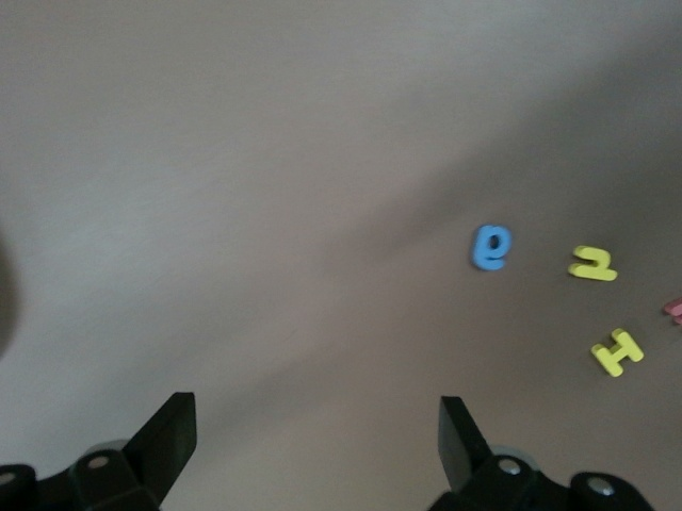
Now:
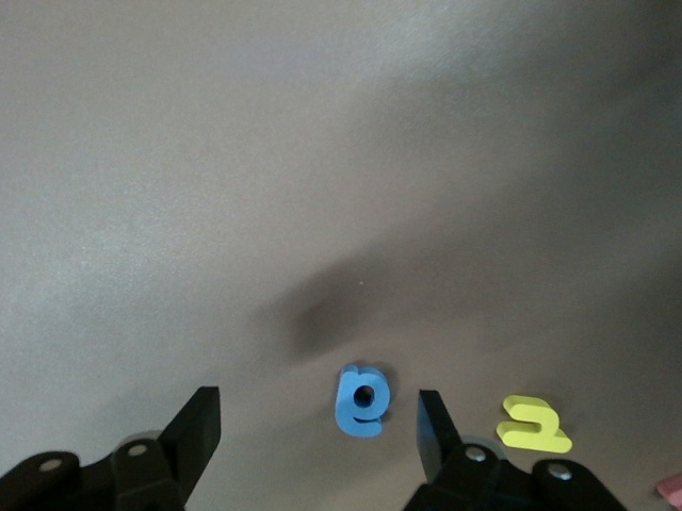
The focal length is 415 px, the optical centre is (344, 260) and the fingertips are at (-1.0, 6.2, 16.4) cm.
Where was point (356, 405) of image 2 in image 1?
[489, 248]
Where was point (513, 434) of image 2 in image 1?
[581, 268]
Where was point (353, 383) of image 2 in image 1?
[489, 233]
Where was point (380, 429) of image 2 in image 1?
[504, 264]
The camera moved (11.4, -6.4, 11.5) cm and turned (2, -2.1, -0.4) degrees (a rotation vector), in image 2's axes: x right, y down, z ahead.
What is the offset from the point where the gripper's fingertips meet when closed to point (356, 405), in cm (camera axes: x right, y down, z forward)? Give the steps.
In image 1: (489, 248)
Lens distortion: small
With the camera's turn undone = (489, 248) rotated by (-2, 2.1, 0.4) degrees = (506, 264)
Parallax in x = 506 - 356 = 150 px
Pixels from centre = 506 - 344 = 162 px
Depth = (focal length * move right - pixels from centre * move ahead) / parallax = (415 * 11.4 - 162 * 11.5) / 150 = (4731 - 1863) / 150 = 2868 / 150 = 19.1 cm
Right of the camera = (x - centre x) * depth / focal length = (356 - 344) * 19.1 / 415 = 0.6 cm
Down from the camera = (y - centre y) * depth / focal length = (405 - 260) * 19.1 / 415 = 6.7 cm
Offset = (right, down, depth) - fingertips = (0.6, 6.7, 19.1) - (-1.0, 6.2, 16.4) = (1.6, 0.5, 2.7) cm
Between the fingers? no
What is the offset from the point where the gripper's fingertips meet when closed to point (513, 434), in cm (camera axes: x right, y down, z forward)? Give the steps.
In image 1: (581, 268)
Lens distortion: small
With the camera's turn undone = (581, 268) rotated by (-2, 2.1, 0.4) degrees = (602, 285)
Parallax in y = 285 - 434 = -149 px
Pixels from centre = 285 - 260 = 25 px
Depth = (focal length * move down - pixels from centre * move ahead) / parallax = (415 * (-6.4) - 25 * 11.5) / (-149) = (-2656 - 287.5) / (-149) = -2943.5 / (-149) = 19.8 cm
Right of the camera = (x - centre x) * depth / focal length = (513 - 344) * 19.8 / 415 = 8.1 cm
Down from the camera = (y - centre y) * depth / focal length = (434 - 260) * 19.8 / 415 = 8.3 cm
Offset = (right, down, depth) - fingertips = (8.1, 8.3, 19.8) - (-1.0, 6.2, 16.4) = (9.1, 2.1, 3.4) cm
Between the fingers? no
